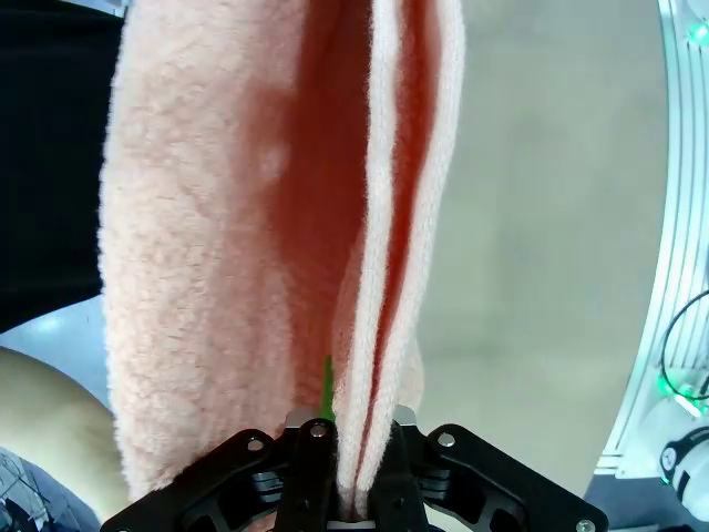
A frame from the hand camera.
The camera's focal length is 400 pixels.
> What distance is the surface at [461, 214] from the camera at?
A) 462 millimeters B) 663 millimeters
A
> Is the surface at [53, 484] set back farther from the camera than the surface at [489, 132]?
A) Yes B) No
A
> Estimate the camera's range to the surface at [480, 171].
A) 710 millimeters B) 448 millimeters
B
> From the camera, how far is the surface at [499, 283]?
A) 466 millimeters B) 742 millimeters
A
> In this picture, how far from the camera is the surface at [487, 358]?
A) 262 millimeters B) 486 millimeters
B
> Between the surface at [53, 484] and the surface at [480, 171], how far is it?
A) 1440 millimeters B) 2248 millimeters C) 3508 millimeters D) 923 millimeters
C
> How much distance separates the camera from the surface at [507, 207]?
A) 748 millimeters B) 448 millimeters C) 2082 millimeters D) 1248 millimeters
B
